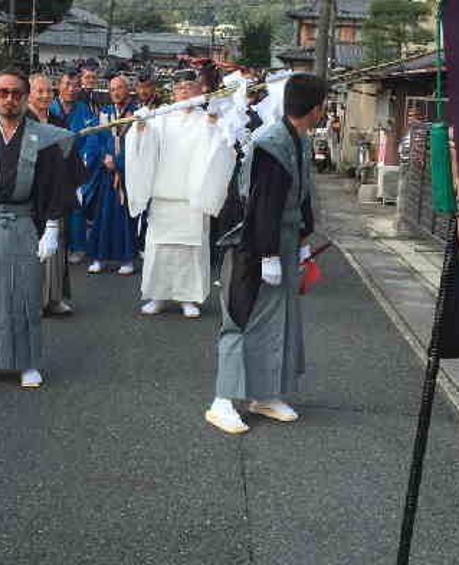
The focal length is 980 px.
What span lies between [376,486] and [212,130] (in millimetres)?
4336

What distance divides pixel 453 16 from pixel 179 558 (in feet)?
7.74

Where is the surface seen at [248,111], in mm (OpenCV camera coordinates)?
(185, -1688, 9626)

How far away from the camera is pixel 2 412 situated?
222 inches

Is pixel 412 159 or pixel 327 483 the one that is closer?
pixel 327 483

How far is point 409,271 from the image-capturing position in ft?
38.6

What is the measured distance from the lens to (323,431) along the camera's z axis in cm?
560

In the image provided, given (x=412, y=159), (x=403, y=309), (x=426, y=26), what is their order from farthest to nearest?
(x=426, y=26)
(x=412, y=159)
(x=403, y=309)

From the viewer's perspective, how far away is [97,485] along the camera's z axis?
464cm

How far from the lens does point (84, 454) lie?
503 cm

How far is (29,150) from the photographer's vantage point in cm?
594

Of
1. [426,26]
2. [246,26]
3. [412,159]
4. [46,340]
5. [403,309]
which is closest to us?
[46,340]

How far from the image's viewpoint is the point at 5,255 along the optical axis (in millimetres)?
6075

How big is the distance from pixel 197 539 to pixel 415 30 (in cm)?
2498

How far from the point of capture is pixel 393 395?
21.0ft

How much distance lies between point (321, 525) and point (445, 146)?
202 centimetres

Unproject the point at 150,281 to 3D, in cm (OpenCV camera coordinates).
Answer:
(-68, -1, 843)

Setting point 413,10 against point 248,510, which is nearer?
point 248,510

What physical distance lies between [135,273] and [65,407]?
4.76 metres

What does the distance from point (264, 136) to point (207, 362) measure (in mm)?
2148

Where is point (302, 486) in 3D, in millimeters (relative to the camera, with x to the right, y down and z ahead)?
(354, 982, 4763)

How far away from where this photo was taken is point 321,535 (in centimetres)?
420

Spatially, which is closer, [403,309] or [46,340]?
[46,340]
